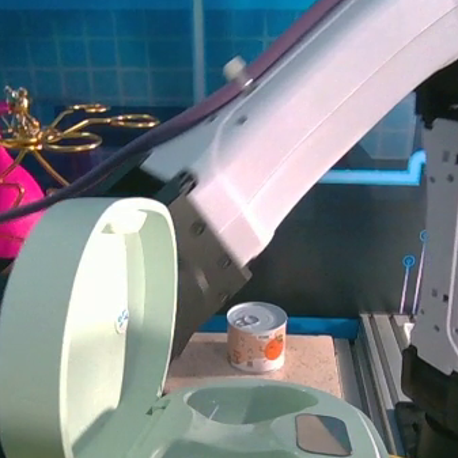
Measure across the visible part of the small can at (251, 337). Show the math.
True size ≈ 7.0 cm
Edges: (227, 337), (284, 337)
Size in the image = 284 - 227 = 57 px
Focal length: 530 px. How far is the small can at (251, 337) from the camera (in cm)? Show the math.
Distance = focal length * true size / size in the image = 530 * 7.0 / 57 = 65.1 cm
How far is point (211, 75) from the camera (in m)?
0.654
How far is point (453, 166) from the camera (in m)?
0.341
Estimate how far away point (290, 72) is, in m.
0.240
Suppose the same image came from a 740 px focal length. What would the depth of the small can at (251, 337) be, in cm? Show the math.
Distance = focal length * true size / size in the image = 740 * 7.0 / 57 = 90.9 cm
